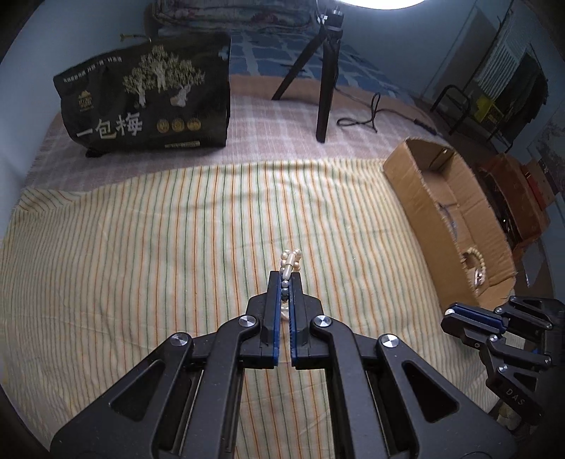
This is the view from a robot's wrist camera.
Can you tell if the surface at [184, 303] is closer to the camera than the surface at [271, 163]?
Yep.
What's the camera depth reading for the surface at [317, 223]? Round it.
0.23 m.
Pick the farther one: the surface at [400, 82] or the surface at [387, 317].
The surface at [400, 82].
